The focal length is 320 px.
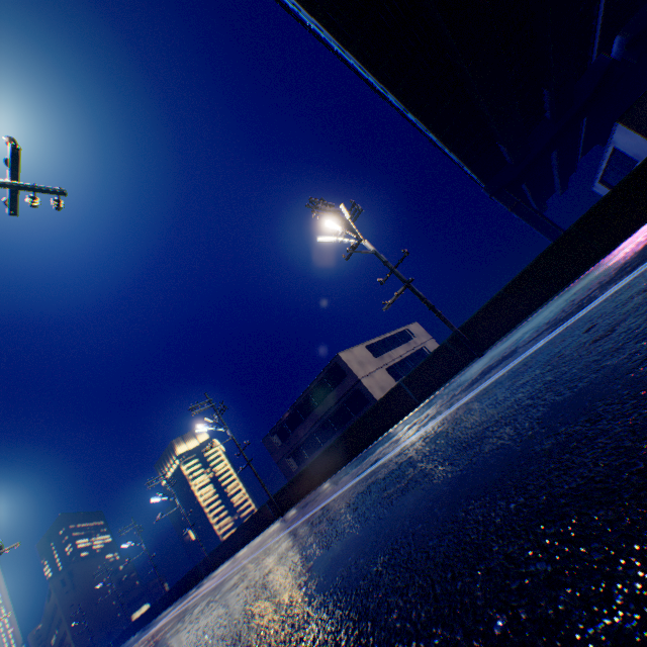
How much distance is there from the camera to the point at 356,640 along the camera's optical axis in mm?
1461

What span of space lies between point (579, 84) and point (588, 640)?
2025 inches

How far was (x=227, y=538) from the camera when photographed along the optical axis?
25.5 m

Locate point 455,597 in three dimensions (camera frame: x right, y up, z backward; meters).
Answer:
(0.49, -1.03, -1.21)

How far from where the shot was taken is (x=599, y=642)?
72 centimetres

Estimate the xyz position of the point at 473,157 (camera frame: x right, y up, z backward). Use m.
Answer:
(15.26, 16.90, -32.88)

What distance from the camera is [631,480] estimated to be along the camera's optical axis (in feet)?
3.50

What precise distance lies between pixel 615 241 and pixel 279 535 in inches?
524

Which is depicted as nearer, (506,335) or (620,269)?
(620,269)

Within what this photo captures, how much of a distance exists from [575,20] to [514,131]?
335 inches

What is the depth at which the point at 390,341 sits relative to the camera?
121 feet

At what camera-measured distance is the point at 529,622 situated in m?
0.89

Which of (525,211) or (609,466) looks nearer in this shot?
(609,466)

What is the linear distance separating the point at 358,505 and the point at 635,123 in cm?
2319

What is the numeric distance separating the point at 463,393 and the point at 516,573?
5720 millimetres

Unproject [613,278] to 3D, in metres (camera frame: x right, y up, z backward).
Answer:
(4.51, 0.70, -5.04)

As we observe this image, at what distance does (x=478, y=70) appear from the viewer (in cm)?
2017

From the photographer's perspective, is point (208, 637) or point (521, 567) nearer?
point (521, 567)

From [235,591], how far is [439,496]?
573 cm

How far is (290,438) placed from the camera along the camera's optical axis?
3447 cm

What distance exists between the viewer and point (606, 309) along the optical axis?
352 cm

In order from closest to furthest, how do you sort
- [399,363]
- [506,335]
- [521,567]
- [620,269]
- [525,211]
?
[521,567], [620,269], [506,335], [399,363], [525,211]

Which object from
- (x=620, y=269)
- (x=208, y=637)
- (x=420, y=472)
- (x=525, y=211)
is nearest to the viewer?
(x=420, y=472)
